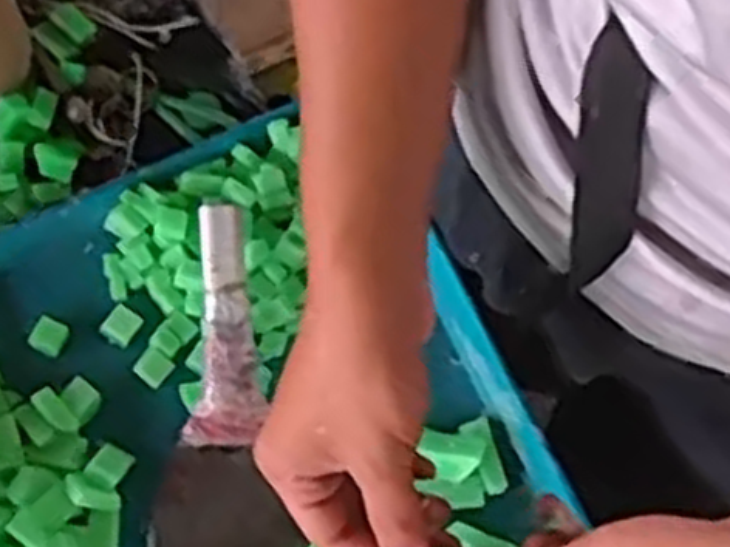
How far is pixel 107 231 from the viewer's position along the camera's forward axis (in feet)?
2.05

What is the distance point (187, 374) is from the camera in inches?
24.03

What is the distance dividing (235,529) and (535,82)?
10.73 inches

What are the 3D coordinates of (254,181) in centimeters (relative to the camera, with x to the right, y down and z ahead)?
(-6.3, -5.0, 63.8)

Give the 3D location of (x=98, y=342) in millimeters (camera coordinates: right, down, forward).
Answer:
(-145, 37, 607)

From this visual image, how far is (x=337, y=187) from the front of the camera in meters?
0.47

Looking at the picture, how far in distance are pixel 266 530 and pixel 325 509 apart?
10.4 cm

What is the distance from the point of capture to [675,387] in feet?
1.93

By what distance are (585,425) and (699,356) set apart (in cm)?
13.7

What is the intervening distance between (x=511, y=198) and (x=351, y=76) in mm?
107

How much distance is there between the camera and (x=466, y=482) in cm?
60.9

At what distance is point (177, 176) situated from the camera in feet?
2.06

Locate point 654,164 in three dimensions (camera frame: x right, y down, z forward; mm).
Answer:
(103, -39, 457)

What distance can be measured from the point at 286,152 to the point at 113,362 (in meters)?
0.15

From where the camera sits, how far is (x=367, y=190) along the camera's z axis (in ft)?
1.55

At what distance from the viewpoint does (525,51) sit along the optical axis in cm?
48.1

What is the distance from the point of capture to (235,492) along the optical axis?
597 mm

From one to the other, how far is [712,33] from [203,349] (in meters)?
0.33
